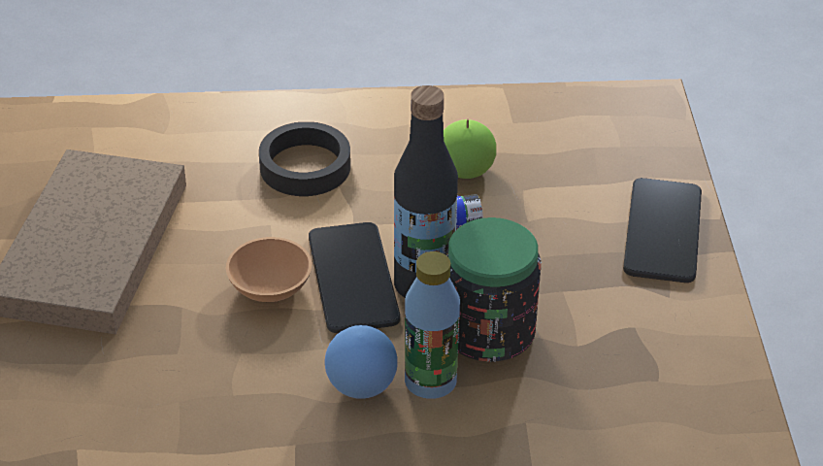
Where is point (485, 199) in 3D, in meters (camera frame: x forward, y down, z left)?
(1.702, -0.035, -0.078)

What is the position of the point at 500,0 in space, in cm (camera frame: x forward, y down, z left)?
(324.0, -46.6, -17.8)

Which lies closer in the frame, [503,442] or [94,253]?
[503,442]

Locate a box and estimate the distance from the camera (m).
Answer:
(89, 241), 1.604 m

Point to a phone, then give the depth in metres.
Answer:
[353,277], 1.599 metres

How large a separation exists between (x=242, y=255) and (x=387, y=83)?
146.2 centimetres

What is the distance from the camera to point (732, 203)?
9.114ft

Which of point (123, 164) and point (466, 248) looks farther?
point (123, 164)

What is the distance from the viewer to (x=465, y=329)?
150.0 centimetres

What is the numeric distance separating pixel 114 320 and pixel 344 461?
27.3 cm

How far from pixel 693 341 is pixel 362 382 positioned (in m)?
0.331

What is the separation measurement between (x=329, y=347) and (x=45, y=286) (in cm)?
29.5

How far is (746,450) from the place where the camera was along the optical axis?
144.6cm

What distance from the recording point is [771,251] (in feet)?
8.812

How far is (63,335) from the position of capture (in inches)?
60.91

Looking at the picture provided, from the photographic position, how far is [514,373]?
1.515 m

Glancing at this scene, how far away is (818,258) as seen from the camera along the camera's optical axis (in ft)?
8.775

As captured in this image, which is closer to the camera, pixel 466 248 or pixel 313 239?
pixel 466 248

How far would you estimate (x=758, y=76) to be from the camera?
3.055 meters
